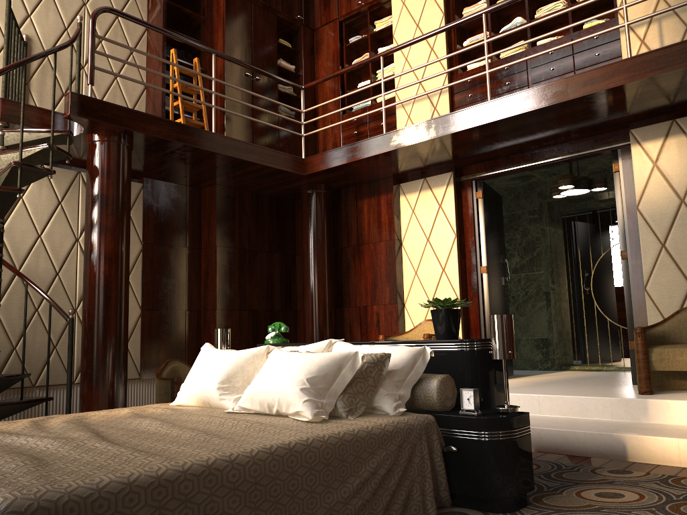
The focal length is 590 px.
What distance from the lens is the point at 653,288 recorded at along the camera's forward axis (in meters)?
4.19

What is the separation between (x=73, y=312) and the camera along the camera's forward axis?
4.13m

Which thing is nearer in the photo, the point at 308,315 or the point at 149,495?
the point at 149,495

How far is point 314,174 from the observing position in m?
5.56

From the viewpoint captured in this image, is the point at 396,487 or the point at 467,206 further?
the point at 467,206

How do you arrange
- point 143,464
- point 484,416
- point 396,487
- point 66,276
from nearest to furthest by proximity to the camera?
point 143,464 < point 396,487 < point 484,416 < point 66,276

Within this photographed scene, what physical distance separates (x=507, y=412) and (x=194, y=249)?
13.5 ft

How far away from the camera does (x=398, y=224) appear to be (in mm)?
5682

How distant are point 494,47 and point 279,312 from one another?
10.9ft

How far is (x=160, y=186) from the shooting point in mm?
5602

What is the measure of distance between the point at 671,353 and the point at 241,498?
10.1ft

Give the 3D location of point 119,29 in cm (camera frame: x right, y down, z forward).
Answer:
(-206, -210, 546)

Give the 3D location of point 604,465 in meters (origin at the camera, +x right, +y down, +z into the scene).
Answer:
(1.34, 1.06, 3.05)

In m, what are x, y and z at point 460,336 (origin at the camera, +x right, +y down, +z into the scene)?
(1.02, 0.69, 5.18)

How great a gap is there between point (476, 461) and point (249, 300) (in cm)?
395

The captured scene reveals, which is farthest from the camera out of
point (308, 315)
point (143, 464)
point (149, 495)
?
point (308, 315)

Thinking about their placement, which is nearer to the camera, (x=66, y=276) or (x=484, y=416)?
(x=484, y=416)

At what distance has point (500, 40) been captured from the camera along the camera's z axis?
5.44 metres

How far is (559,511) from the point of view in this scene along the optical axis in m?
2.26

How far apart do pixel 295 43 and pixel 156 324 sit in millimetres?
3531

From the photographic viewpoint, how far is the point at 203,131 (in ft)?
15.6

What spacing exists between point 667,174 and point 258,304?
379 cm

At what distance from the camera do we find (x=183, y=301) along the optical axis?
18.5 feet
